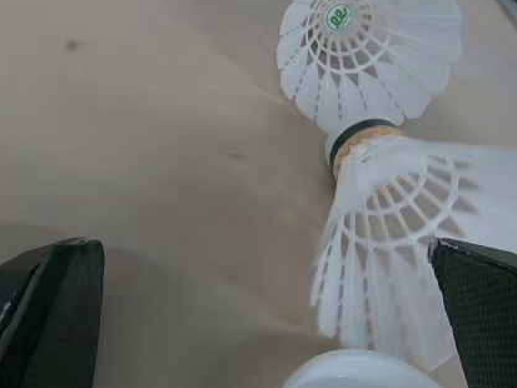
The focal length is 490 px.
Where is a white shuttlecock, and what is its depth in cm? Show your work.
Pixel: (369, 33)
Edges: (278, 48), (459, 25)
Apparent span = √((459 − 278)² + (48 − 25)²) = 182 px
Physical span ≈ 6.3 cm
Depth = focal length × physical span ÷ apparent span = 490 × 6.3 ÷ 182 = 17.0 cm
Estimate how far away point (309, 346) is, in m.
0.122
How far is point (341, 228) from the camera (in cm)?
12.6
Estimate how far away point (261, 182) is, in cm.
14.5
